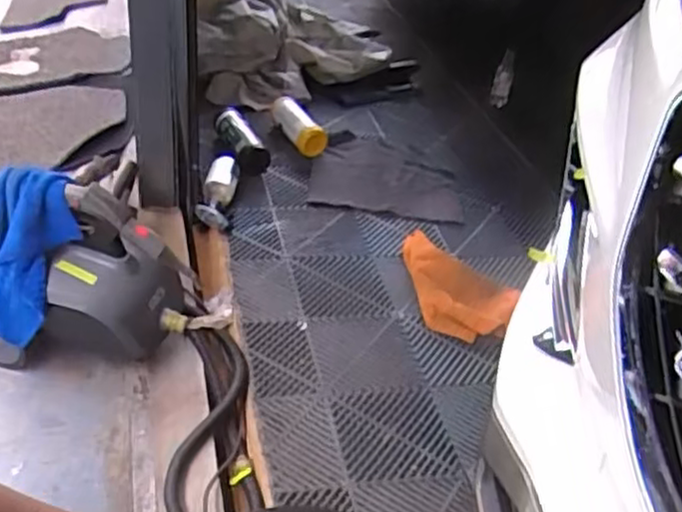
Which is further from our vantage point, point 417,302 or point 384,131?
point 384,131

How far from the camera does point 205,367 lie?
51.81 inches

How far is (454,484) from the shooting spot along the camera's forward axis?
118.5 centimetres

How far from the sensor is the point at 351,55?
2.27 meters

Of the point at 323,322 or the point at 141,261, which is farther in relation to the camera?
the point at 323,322

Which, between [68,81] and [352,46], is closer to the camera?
[68,81]

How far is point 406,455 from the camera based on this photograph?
1.23 m

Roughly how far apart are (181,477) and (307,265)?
0.58 m

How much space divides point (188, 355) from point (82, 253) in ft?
0.87

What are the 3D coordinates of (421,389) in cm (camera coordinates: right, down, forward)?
(15.0, 24.9, 135.3)

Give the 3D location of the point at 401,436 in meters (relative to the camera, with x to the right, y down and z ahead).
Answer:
(0.106, 0.315, 1.260)

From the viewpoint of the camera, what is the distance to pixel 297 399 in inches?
50.76

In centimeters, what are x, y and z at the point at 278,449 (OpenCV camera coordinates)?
(-10.5, 32.4, 120.0)

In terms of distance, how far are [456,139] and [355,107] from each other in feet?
1.05

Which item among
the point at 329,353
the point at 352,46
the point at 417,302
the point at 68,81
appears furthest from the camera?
the point at 352,46

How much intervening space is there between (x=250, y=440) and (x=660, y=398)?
83.7 cm

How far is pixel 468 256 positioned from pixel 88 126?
41.38 inches

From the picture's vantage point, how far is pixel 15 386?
4.232 feet

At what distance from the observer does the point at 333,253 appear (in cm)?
162.5

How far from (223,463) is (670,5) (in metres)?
0.89

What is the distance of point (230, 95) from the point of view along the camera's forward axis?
7.035ft

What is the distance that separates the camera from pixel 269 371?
4.380 feet

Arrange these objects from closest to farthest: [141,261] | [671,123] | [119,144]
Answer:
[671,123]
[141,261]
[119,144]
